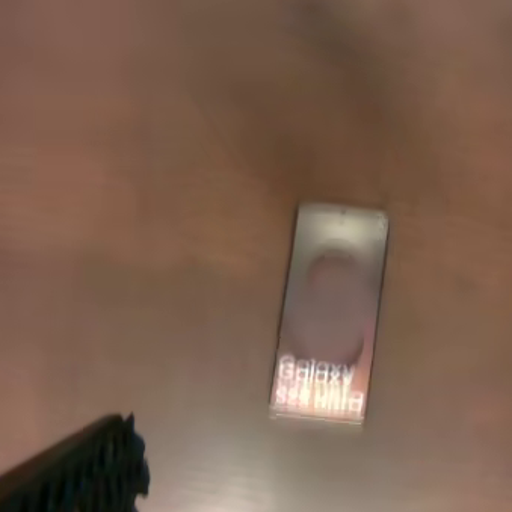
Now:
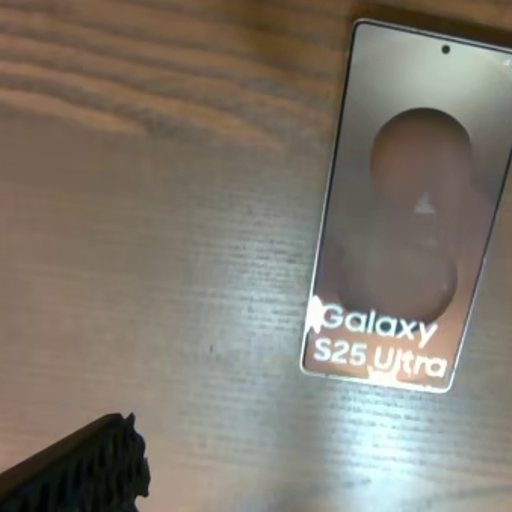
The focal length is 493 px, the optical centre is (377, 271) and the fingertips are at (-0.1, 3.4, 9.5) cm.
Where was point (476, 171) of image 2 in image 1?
[365, 279]
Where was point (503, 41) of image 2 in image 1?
[373, 214]
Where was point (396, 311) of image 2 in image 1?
[328, 360]
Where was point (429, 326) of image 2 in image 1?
[350, 369]
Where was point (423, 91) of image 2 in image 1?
[332, 239]
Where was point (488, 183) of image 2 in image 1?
[372, 285]
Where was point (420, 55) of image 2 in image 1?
[330, 220]
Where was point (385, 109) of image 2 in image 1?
[312, 250]
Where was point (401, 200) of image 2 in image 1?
[325, 296]
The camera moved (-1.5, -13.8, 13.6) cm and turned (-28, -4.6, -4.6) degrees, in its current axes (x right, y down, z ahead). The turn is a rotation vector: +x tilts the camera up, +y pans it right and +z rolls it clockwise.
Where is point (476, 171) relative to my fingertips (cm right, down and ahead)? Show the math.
In image 1: (365, 279)
Lens distortion: small
Corrected for the turn = (365, 279) rotated by (28, 4.6, 4.6) degrees = (416, 20)
Shift in y = 20 - 171 = -151 px
Pixels from centre = 20 - 271 = -251 px
Depth = (focal length × move down - pixels from centre × move ahead) / shift = (493 × (-13.8) - (-251) × 13.6) / (-151) = (-6803.4 - (-3413.6)) / (-151) = -3389.8 / (-151) = 22.4 cm
Right of the camera = (x - centre x) × depth / focal length = (476 - 377) × 22.4 / 493 = 4.5 cm
Down from the camera = (y - centre y) × depth / focal length = (171 - 271) × 22.4 / 493 = -4.5 cm
Offset = (right, down, depth) - fingertips = (4.5, -4.5, 22.4) - (-0.1, 3.4, 9.5) = (4.6, -7.9, 12.9) cm
Between the fingers? no
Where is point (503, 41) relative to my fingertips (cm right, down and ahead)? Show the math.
In image 1: (373, 214)
Lens distortion: small
Corrected for the turn = (373, 214) rotated by (28, 4.6, 4.6) degrees = (434, -68)
Shift in y = -68 - 41 = -109 px
Pixels from centre = -68 - 271 = -339 px
Depth = (focal length × move down - pixels from centre × move ahead) / shift = (493 × (-13.8) - (-339) × 13.6) / (-109) = (-6803.4 - (-4610.4)) / (-109) = -2193 / (-109) = 20.1 cm
Right of the camera = (x - centre x) × depth / focal length = (503 - 377) × 20.1 / 493 = 5.1 cm
Down from the camera = (y - centre y) × depth / focal length = (41 - 271) × 20.1 / 493 = -9.4 cm
Offset = (right, down, depth) - fingertips = (5.1, -9.4, 20.1) - (-0.1, 3.4, 9.5) = (5.2, -12.8, 10.6) cm
Between the fingers? no
